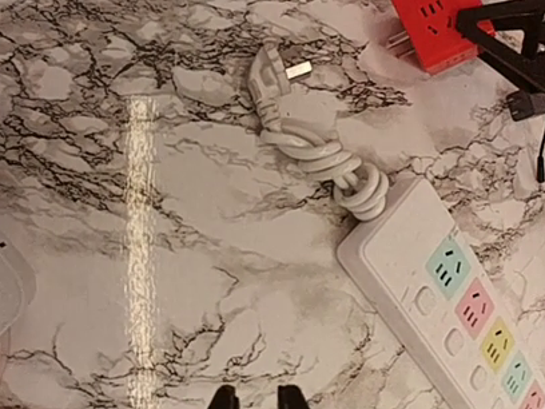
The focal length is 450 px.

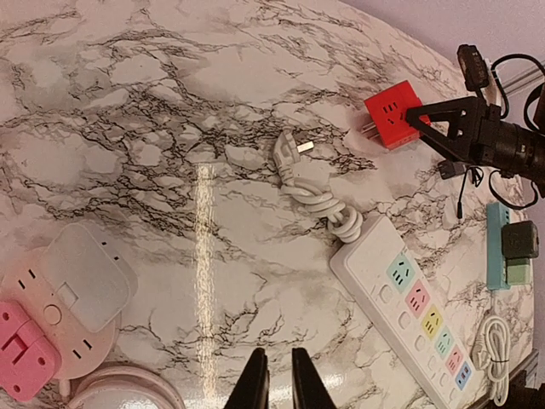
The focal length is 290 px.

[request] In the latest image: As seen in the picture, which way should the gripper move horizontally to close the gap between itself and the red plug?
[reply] right
